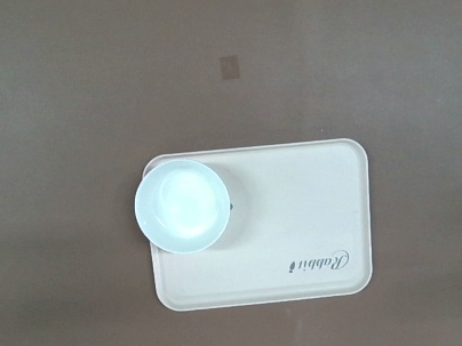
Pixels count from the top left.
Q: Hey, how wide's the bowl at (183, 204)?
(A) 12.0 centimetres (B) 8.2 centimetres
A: A
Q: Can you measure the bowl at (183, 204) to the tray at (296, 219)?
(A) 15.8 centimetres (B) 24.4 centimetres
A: A
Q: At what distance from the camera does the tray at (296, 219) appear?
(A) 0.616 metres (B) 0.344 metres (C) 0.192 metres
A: A
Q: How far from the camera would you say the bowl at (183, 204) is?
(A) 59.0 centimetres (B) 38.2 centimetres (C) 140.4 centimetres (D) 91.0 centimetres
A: A
